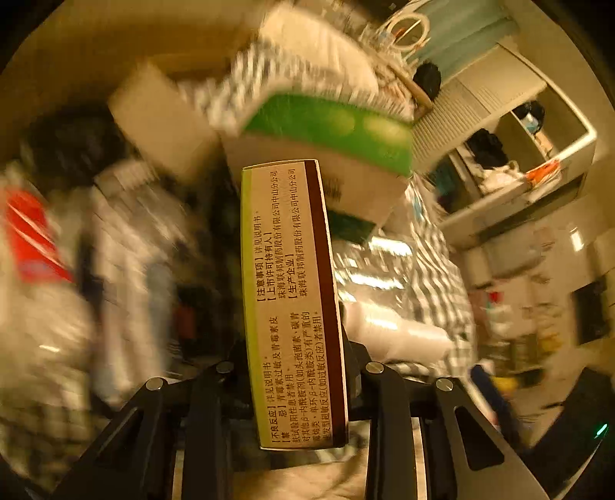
Out of pixel (441, 131) and pixel (258, 419), the one further from the camera is pixel (441, 131).
In camera coordinates, pixel (476, 211) has a depth of 1.59 meters.
Checking pixel (471, 149) against pixel (351, 283), the farther from the camera turns out to be pixel (471, 149).
From the lens, pixel (446, 95) is about 1.63 meters away.
A straight line from pixel (351, 283) to pixel (441, 131) would be 2.49 meters long.
